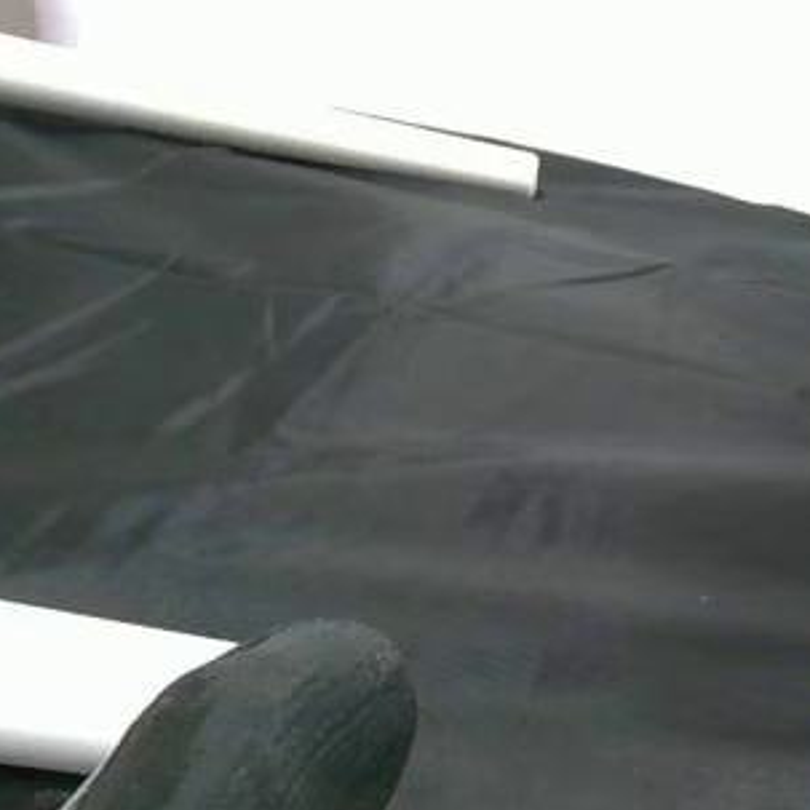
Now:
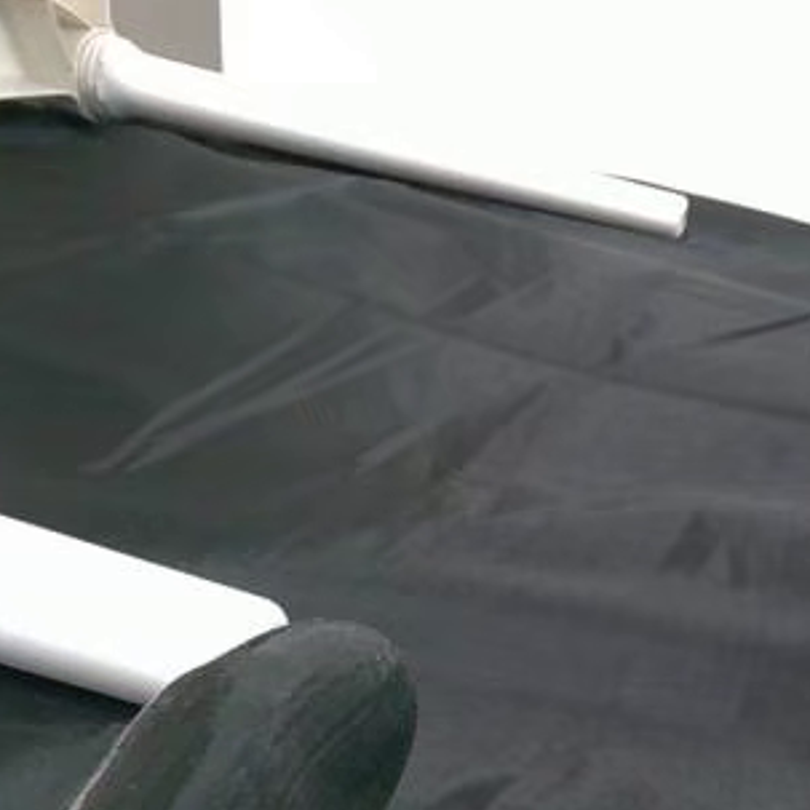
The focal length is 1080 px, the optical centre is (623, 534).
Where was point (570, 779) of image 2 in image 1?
hidden
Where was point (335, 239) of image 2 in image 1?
[149, 200]
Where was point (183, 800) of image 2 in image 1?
on the gripper
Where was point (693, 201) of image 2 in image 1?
[545, 159]
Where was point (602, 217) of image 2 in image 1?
[446, 176]
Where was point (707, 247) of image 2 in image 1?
[554, 204]
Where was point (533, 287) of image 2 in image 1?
[363, 246]
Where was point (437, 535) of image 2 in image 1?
[226, 503]
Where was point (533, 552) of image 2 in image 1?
[331, 515]
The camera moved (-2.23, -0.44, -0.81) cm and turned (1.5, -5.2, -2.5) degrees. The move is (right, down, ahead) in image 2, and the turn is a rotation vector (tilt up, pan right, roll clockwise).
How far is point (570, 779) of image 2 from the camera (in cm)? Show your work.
In image 1: hidden, so can't triangulate
Depth by eye: about 20.0 cm
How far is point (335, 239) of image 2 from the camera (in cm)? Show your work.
In image 1: (149, 200)
Lens distortion: small
With the camera's turn undone = (149, 200) rotated by (-1.5, 5.2, 2.5) degrees = (278, 224)
Shift in x = 278 - 335 = -57 px
Pixels from centre = 278 - 623 = -345 px
Depth = (focal length * move right - pixels from centre * move ahead) / shift = (1080 * (-2.23) - (-345) * (-0.81)) / (-57) = (-2408.4 - 279.45) / (-57) = -2687.85 / (-57) = 47.2 cm
